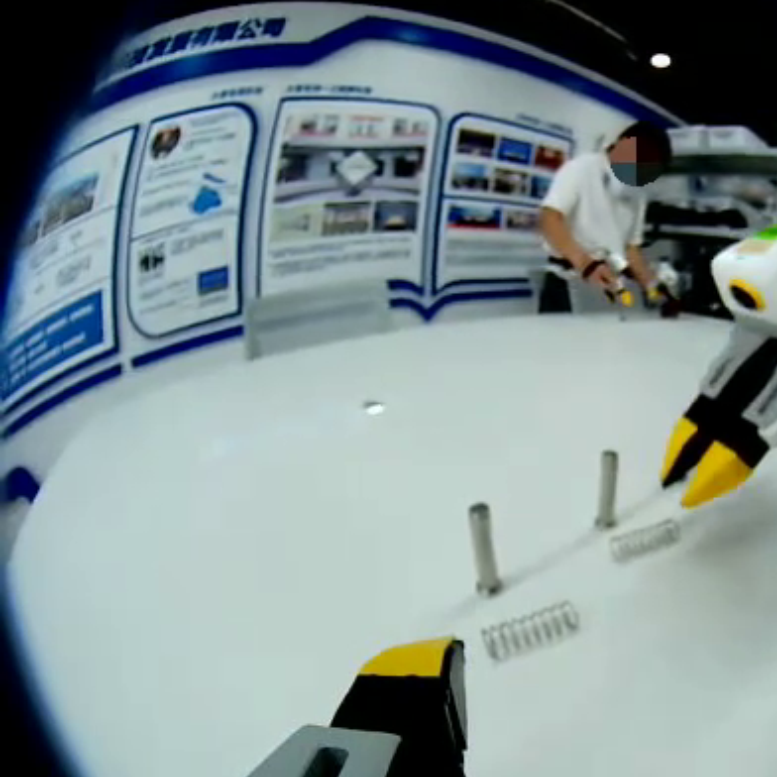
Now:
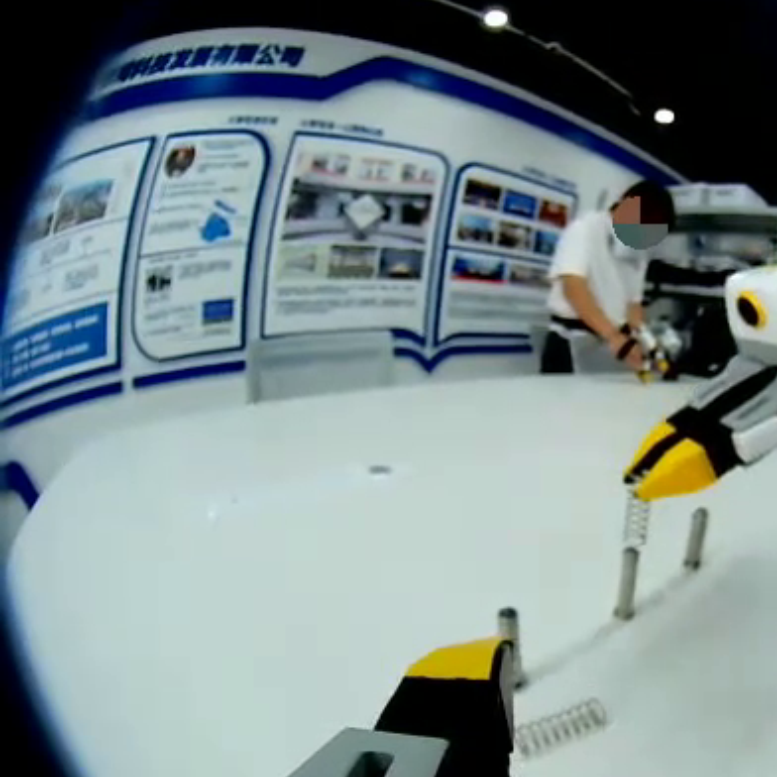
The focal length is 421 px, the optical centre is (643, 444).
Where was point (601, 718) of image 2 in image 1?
[574, 623]
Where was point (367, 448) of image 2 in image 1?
[363, 388]
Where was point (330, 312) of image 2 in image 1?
[325, 268]
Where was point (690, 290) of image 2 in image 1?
[691, 230]
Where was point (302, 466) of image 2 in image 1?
[298, 409]
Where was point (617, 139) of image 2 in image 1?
[612, 84]
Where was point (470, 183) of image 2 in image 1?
[463, 132]
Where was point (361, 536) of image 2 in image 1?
[353, 464]
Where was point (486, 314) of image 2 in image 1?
[484, 260]
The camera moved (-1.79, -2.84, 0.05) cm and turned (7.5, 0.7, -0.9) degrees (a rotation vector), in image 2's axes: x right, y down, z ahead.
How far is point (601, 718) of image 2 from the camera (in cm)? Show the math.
Same point in image 1: (574, 623)
Lens distortion: too large to triangulate
Estimated depth ≈ 20.3 cm
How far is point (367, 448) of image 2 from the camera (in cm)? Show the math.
Same point in image 1: (363, 388)
Lens distortion: too large to triangulate
Estimated depth ≈ 53.9 cm
